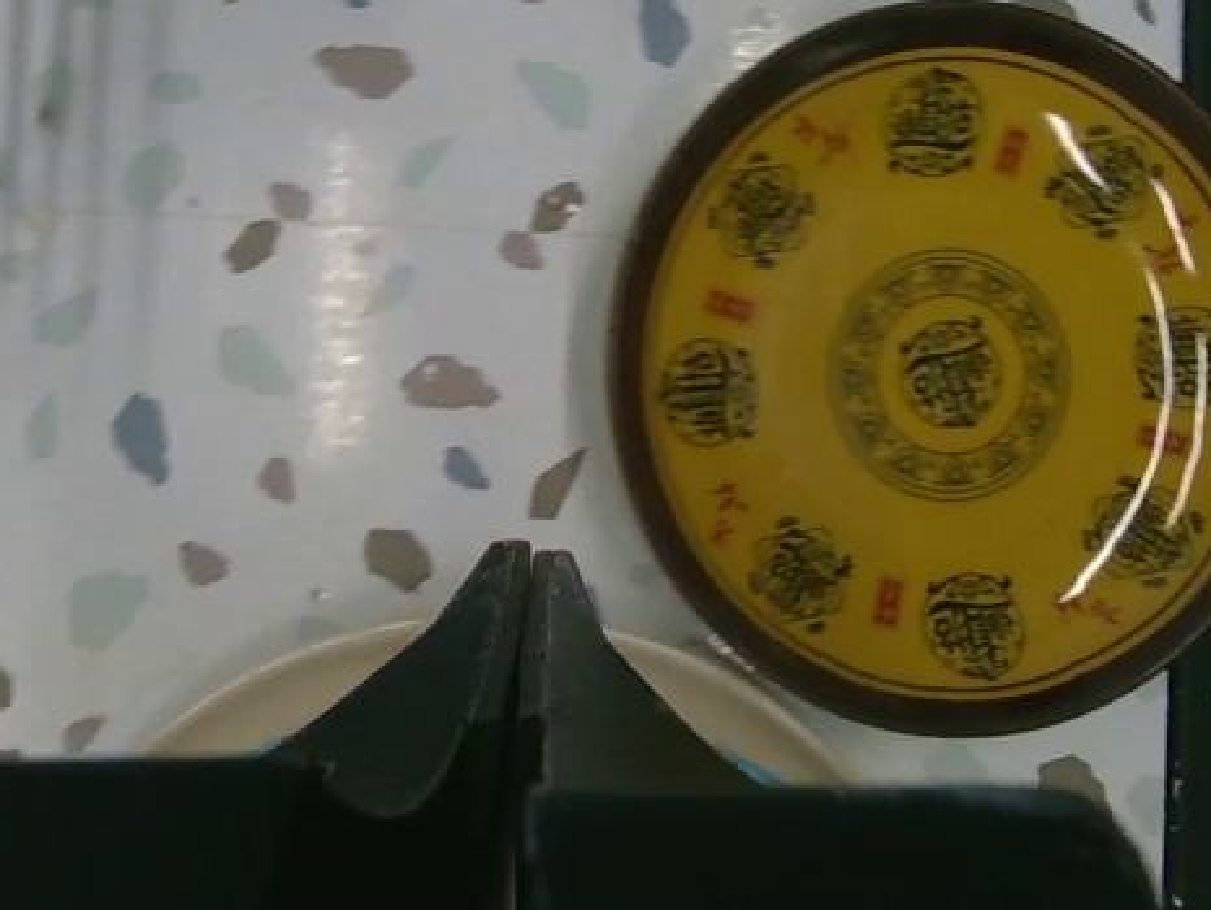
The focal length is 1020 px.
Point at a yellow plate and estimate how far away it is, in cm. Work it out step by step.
Location: (962, 323)
Opposite edges: (703, 115), (1208, 620)
Apparent span = √((1208 − 703)² + (620 − 115)²) = 714 px
Real span ≈ 14.9 cm
Distance from the camera = focal length × real span / apparent span = 1020 × 14.9 / 714 = 21.3 cm
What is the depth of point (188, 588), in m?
0.218
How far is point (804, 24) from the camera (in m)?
0.230
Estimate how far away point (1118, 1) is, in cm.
23.5
